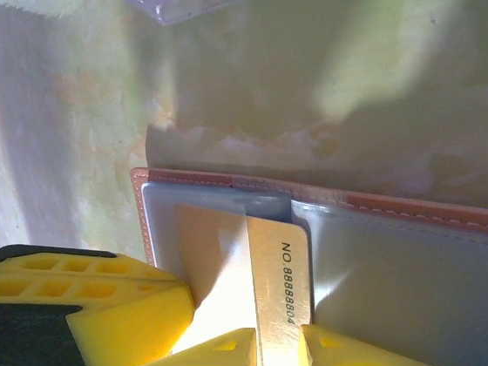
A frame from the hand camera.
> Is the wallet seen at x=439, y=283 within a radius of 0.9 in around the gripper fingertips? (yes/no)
No
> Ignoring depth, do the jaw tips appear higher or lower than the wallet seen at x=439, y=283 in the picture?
Lower
